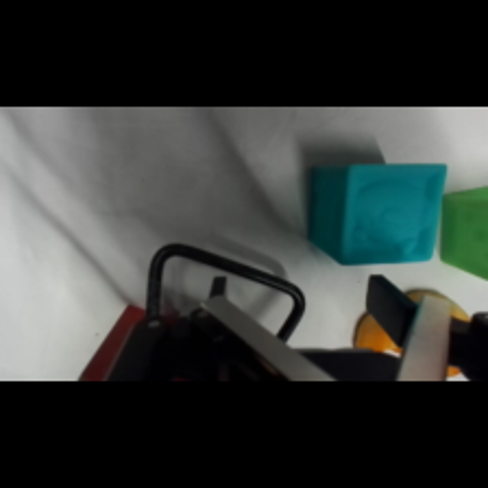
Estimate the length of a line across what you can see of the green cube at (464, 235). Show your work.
Real span ≈ 5.6 cm
Opposite edges: (464, 192), (464, 269)
Span in pixels = 269 - 192 = 77 px
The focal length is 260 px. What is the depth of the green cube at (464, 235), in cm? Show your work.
Distance = focal length · real span / span in pixels = 260 · 5.6 / 77 = 18.9 cm
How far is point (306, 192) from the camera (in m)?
0.189
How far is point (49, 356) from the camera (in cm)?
19.8
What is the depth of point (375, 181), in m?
0.142
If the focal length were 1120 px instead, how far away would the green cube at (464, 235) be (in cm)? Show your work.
Distance = focal length · real span / span in pixels = 1120 · 5.6 / 77 = 81.5 cm
